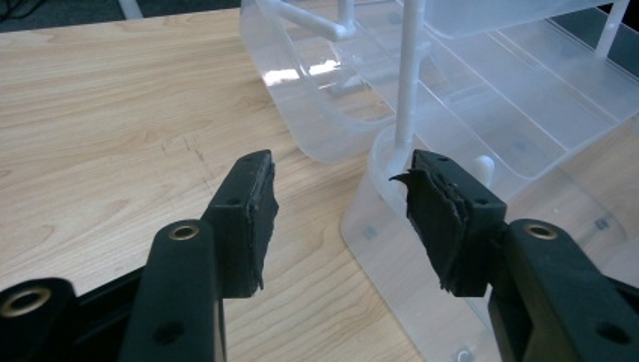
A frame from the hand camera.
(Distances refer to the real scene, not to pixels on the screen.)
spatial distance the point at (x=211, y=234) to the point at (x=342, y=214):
23.0 cm
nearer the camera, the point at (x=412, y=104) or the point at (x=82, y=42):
the point at (x=412, y=104)
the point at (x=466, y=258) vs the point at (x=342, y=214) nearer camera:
the point at (x=466, y=258)
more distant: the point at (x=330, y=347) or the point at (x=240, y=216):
the point at (x=330, y=347)
